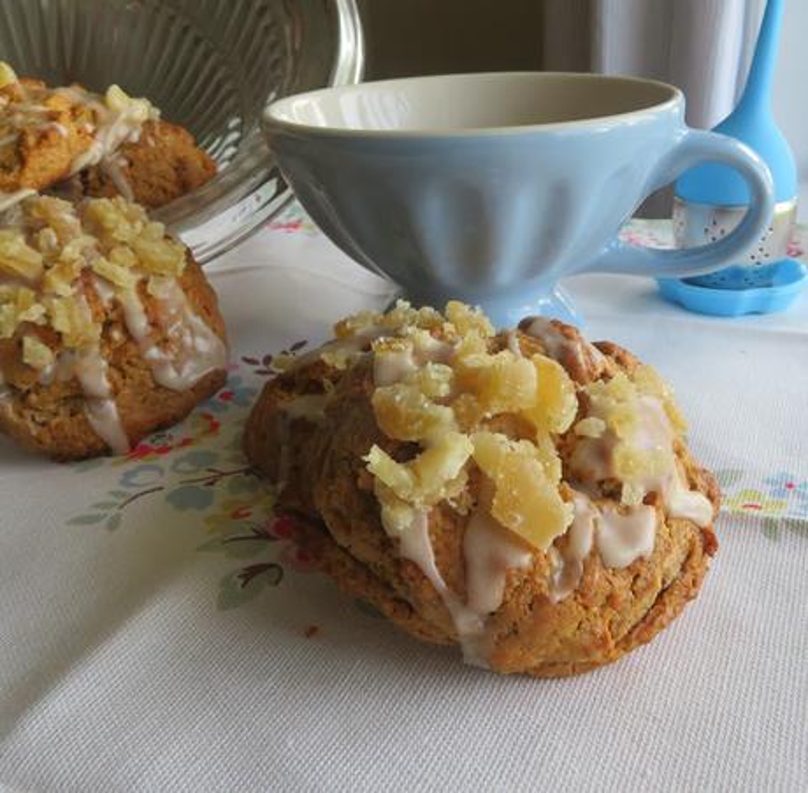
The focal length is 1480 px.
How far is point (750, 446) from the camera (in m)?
0.361
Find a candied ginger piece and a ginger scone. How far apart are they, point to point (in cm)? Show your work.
Candied ginger piece: at (522, 490), depth ≈ 28.5 cm
Ginger scone: at (490, 486), depth ≈ 29.0 cm
Difference across the image ≈ 0.6 cm
Depth difference = 29.0 - 28.5 = 0.5 cm
Straight-line distance = √(difference across the image² + depth difference²) = √(0.6² + 0.5²) = 0.8 cm
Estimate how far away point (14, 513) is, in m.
0.352
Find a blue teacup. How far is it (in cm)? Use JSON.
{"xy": [499, 181], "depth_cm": 35.7}
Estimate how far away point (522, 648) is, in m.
0.287
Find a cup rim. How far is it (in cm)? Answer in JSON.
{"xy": [466, 132], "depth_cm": 34.9}
